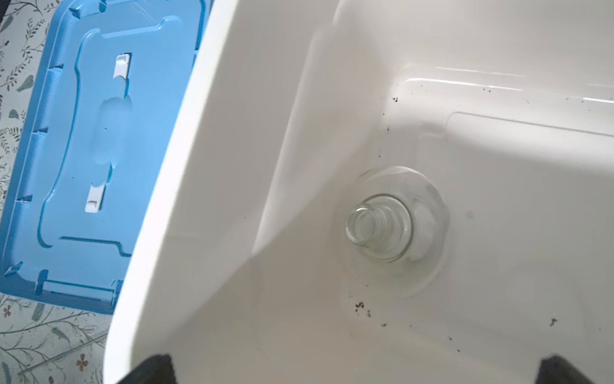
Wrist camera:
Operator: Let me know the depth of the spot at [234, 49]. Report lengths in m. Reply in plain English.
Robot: Looking through the camera, the spot at [234, 49] is about 0.159 m away.
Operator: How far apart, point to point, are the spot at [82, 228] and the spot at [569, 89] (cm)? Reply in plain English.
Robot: A string stretched from the spot at [82, 228] to the spot at [569, 89] would measure 46.3 cm.
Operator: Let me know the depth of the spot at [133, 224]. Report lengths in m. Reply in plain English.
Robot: The spot at [133, 224] appears at a camera distance of 0.393 m.
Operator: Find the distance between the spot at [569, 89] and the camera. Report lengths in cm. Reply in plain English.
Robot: The range from the camera to the spot at [569, 89] is 23.5 cm.
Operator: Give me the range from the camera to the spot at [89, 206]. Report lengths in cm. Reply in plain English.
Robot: The spot at [89, 206] lies at roughly 41.7 cm from the camera.
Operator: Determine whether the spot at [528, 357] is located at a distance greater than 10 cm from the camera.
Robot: yes
